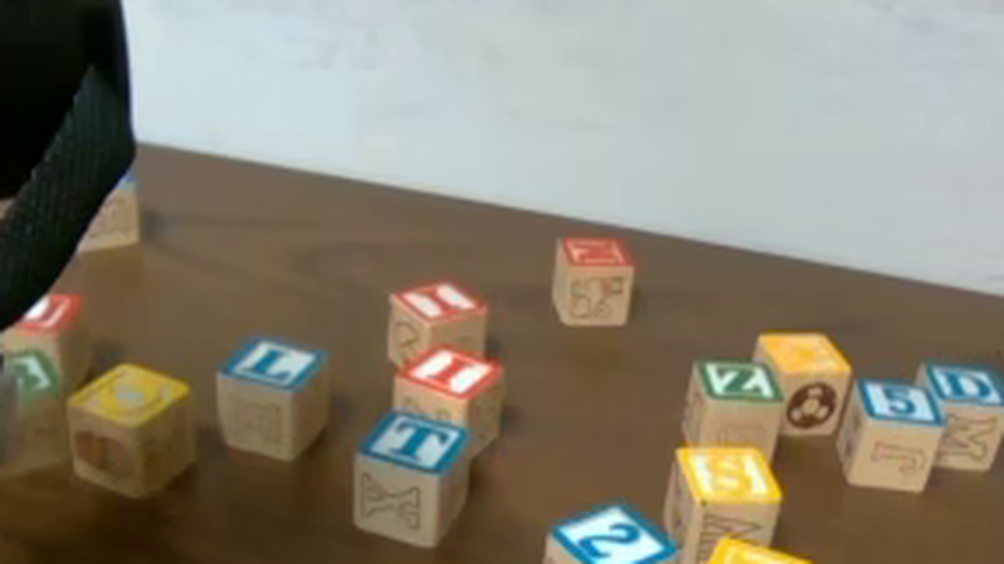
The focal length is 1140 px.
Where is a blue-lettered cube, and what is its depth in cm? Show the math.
Pixel: (411, 467)
Edge pixels: (396, 539), (426, 416)
Size in pixels = √((426 − 396)² + (539 − 416)²) = 127 px
True size ≈ 4.1 cm
Distance from the camera = focal length × true size / size in pixels = 1140 × 4.1 / 127 = 36.8 cm
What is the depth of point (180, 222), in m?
0.570
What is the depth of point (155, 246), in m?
0.544
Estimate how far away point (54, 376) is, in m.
0.385
